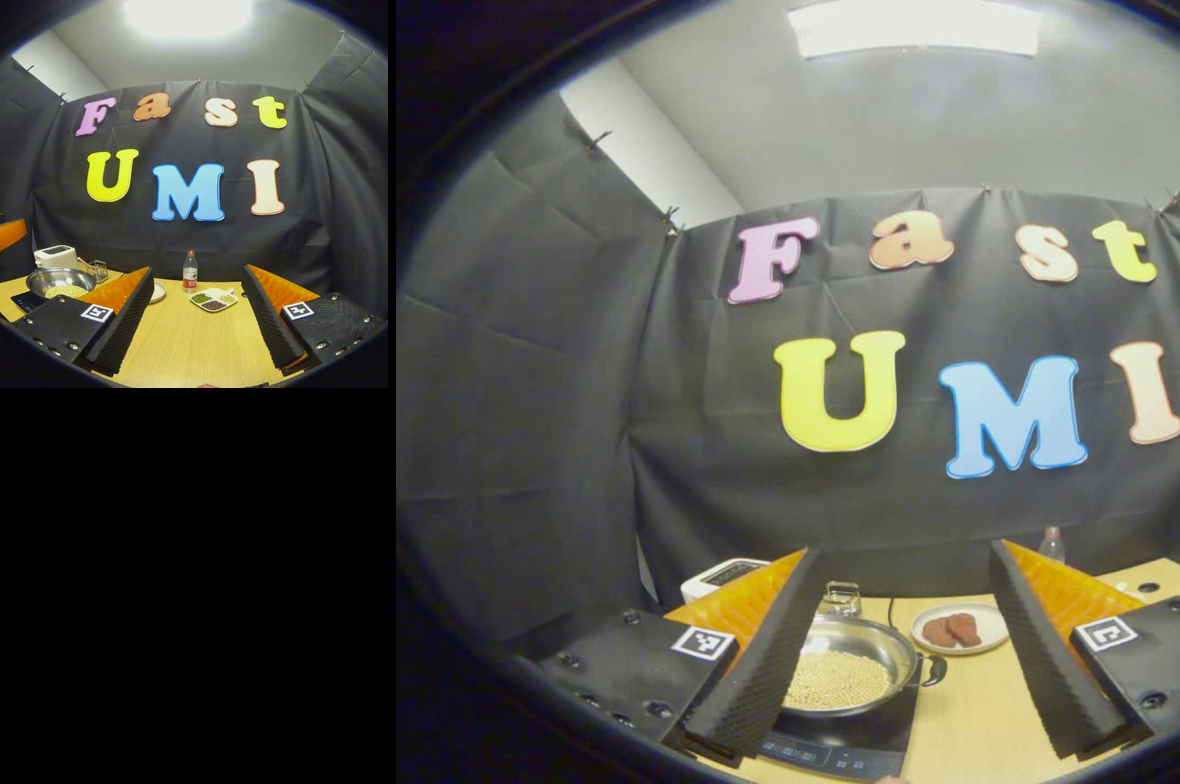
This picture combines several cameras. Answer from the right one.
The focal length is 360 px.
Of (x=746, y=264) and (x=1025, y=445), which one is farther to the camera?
(x=746, y=264)

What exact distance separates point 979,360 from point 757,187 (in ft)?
8.414

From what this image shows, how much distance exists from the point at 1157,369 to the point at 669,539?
1.568 metres

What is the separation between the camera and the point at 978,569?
0.647 meters

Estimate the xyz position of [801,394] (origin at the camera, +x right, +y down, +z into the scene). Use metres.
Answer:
(0.032, 0.008, 0.916)

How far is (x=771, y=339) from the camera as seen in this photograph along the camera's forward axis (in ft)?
3.285

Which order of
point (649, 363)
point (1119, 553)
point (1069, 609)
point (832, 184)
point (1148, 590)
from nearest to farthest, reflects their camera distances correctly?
point (1069, 609)
point (1148, 590)
point (1119, 553)
point (649, 363)
point (832, 184)

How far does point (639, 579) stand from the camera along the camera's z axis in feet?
2.879

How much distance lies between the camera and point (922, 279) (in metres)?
0.898

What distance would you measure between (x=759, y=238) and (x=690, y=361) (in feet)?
1.829

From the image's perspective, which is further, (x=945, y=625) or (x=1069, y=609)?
(x=945, y=625)

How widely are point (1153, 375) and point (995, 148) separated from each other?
7.067 ft

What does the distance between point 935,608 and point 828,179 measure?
116.06 inches

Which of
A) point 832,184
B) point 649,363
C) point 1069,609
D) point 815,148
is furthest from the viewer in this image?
point 832,184

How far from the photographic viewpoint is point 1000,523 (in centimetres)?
65.6

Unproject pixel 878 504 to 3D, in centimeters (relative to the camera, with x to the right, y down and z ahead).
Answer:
(20.6, 31.3, 78.6)

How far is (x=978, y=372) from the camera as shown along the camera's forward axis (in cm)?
77.5

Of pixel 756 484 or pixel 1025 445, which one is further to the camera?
pixel 756 484

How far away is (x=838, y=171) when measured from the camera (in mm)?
2159

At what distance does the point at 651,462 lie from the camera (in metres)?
1.019

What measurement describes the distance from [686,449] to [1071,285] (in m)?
1.280

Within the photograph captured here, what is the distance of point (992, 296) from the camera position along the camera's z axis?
812 mm

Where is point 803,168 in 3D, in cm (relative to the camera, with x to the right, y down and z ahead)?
(-3.5, -192.9, 218.6)
